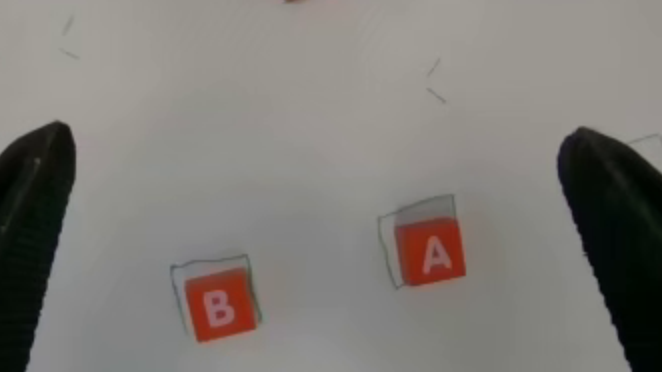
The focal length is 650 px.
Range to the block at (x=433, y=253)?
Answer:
33.2 centimeters
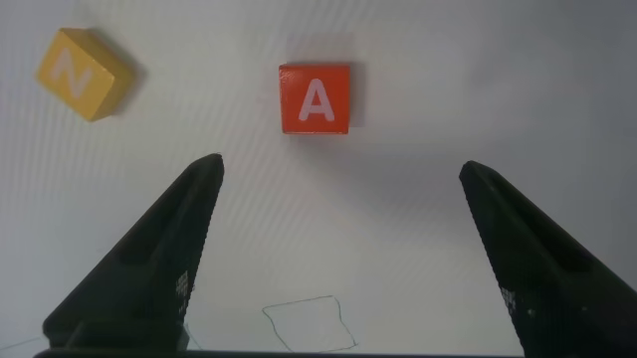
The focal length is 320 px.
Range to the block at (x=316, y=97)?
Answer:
14.0 centimeters
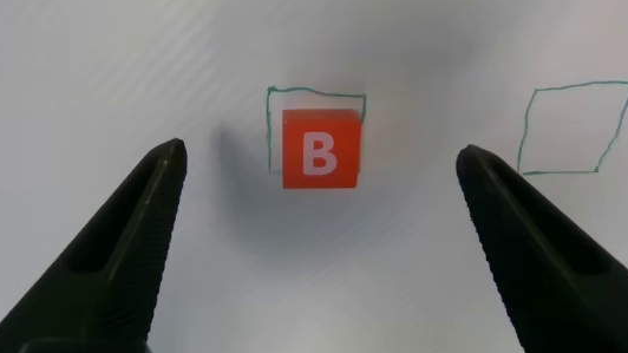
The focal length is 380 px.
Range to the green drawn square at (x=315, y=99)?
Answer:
15.4 centimeters
